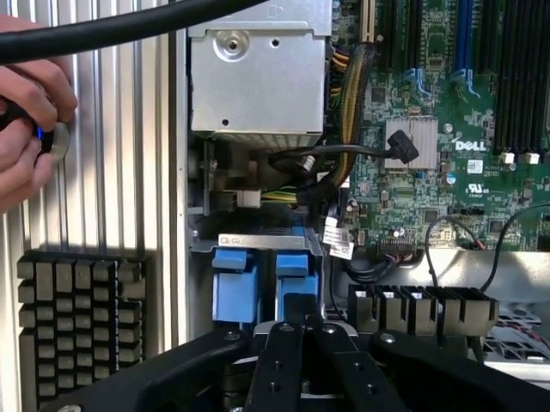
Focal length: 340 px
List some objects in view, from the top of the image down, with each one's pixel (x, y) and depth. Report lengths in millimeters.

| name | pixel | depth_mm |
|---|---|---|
| green motherboard | [440, 75] | 293 |
| silver metal power supply | [258, 75] | 157 |
| silver heatsink | [423, 131] | 289 |
| black cable connector | [402, 148] | 241 |

